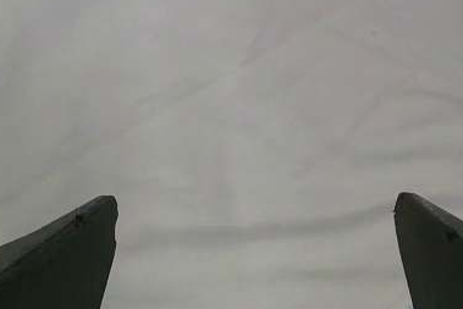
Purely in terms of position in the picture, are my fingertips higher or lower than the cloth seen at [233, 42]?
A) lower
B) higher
A)
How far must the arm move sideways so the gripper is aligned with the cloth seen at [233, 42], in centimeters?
Left by 2.0 centimeters
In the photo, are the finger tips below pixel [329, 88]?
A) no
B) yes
B)
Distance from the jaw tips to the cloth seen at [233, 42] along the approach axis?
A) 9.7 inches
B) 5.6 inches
A)
